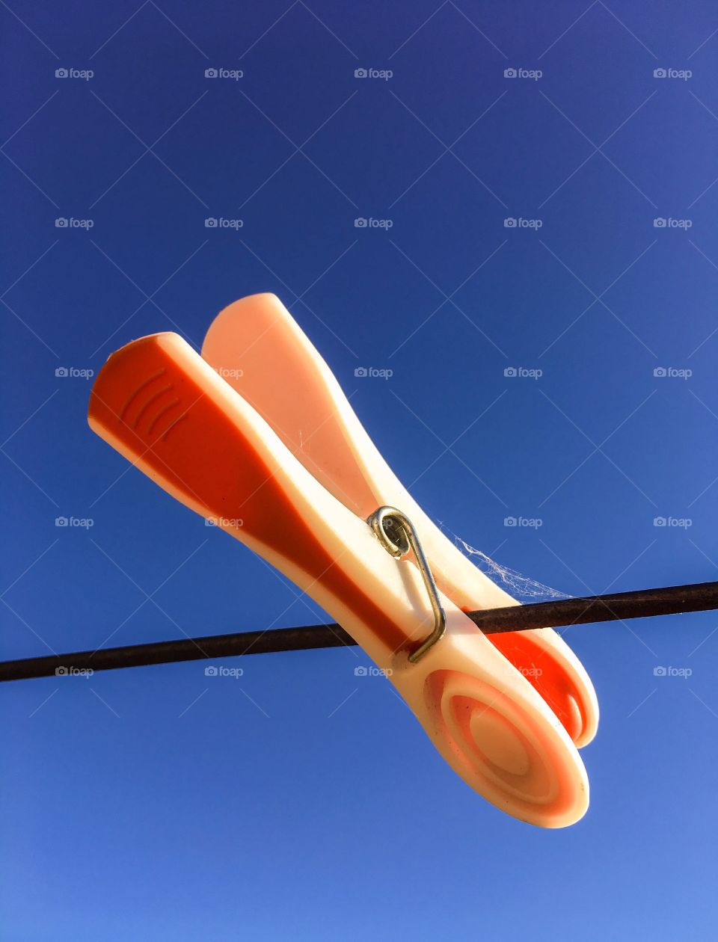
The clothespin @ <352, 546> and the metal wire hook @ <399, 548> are 0.009 m apart.
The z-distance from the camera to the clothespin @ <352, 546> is 0.149 m.
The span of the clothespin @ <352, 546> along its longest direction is 0.075 m.
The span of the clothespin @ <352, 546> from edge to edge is 0.016 m.
